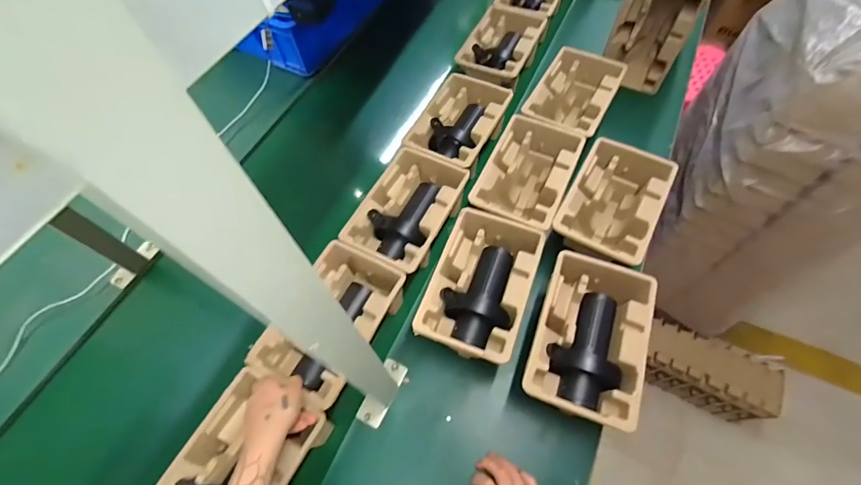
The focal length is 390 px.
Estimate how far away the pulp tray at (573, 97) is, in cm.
82.1
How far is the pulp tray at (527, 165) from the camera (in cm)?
73.5
